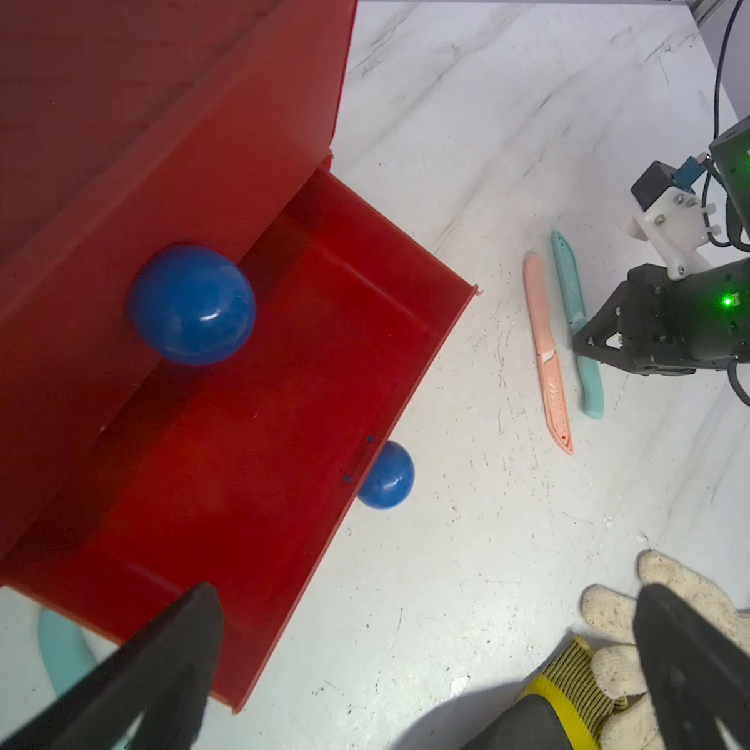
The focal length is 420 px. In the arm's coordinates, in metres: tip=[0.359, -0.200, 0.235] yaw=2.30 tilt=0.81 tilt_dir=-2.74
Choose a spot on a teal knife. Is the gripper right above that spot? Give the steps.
Teal knife: at (565, 261)
Spot straight below the gripper: (334, 536)
Gap right in the image ~ 0.203 m
Gap up in the image ~ 0.230 m
Image right, in the arm's axes = (cos(yaw), sin(yaw)) = (cos(2.30), sin(2.30)) = (-0.666, 0.746)
Image up, in the arm's axes = (-sin(yaw), cos(yaw)) = (-0.746, -0.666)
Move = gap right * image right + gap up * image up = 0.203 * (-0.666, 0.746) + 0.230 * (-0.746, -0.666) = (-0.307, -0.002) m
New position = tip + move = (0.359, -0.200) + (-0.307, -0.002) = (0.052, -0.202) m
Distance to move = sqrt((-0.307)**2 + (-0.002)**2) = 0.307 m
Lined up (within 0.02 m)? 0.307 >= 0.02, so no
